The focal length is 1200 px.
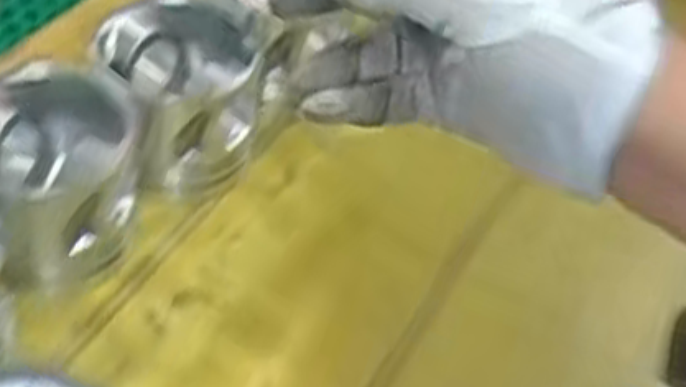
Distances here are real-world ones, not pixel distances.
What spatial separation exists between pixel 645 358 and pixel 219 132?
249 mm

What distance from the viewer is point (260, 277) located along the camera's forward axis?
63.1 centimetres

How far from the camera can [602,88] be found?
37.0 centimetres

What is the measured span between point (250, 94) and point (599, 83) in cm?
31.7

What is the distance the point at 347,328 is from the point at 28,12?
13.27 inches

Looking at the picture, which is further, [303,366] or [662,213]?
[303,366]

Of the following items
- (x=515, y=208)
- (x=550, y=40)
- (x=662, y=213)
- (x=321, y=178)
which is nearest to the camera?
(x=550, y=40)

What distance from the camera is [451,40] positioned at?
389 mm

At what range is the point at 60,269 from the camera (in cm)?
59.0

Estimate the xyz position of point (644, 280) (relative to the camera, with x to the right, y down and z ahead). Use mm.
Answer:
(159, 46, 644)

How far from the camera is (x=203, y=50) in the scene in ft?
2.18

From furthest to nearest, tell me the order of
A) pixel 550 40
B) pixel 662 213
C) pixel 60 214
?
pixel 60 214, pixel 662 213, pixel 550 40

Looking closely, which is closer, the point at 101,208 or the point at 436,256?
the point at 101,208

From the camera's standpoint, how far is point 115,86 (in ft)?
2.03

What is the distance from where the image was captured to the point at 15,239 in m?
0.58

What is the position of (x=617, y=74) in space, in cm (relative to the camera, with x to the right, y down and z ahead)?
(8.4, -3.6, 36.9)

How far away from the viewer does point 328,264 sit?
0.64 meters

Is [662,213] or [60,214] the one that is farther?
[60,214]

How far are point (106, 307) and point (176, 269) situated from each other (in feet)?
0.16

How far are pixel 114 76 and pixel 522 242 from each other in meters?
0.24

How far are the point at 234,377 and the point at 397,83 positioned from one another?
18.8 centimetres

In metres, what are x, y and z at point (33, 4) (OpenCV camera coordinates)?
(-0.207, -0.127, 0.789)

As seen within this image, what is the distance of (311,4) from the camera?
0.44 m
